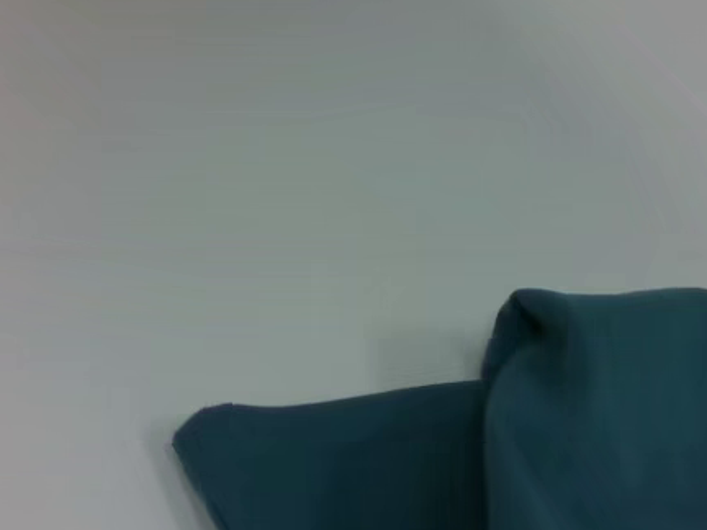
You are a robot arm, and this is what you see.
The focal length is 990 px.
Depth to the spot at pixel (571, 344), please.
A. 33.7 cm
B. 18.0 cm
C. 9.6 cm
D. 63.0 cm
A.
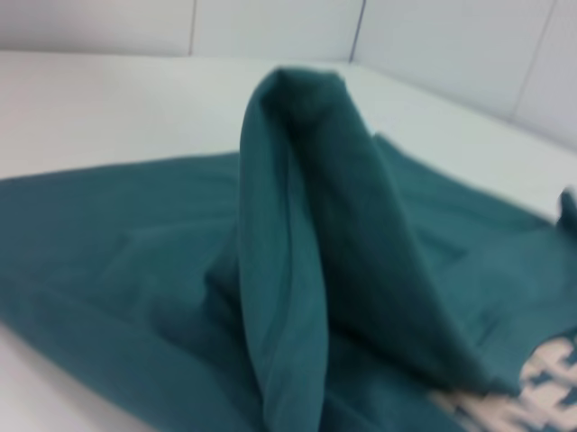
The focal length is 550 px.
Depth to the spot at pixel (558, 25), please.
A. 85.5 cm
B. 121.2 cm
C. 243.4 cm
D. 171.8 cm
A.
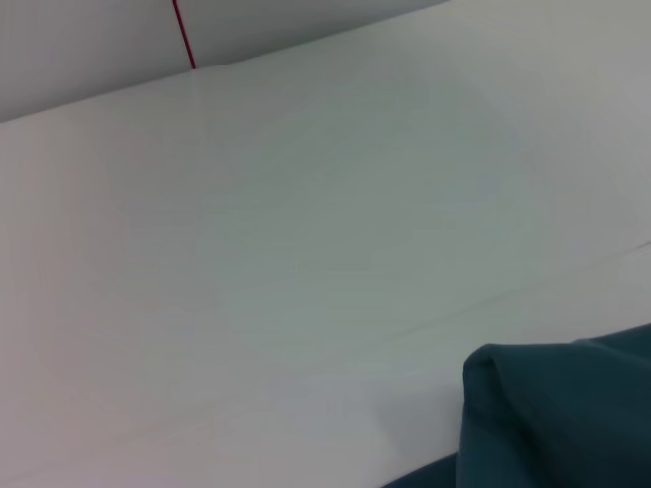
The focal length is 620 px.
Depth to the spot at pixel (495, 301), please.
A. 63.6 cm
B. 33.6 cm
B.
